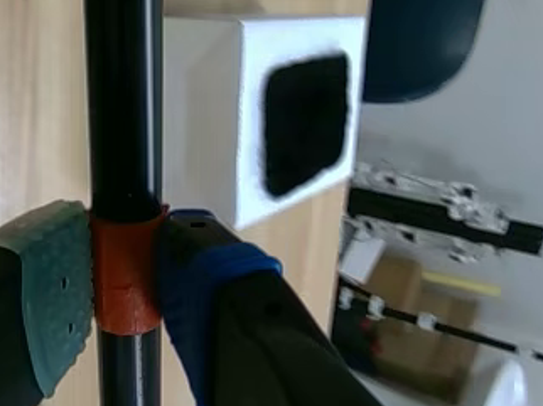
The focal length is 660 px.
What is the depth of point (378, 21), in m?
0.638
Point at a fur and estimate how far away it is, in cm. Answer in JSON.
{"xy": [304, 122], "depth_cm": 39.5}
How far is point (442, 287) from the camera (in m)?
2.283
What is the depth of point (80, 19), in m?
0.346
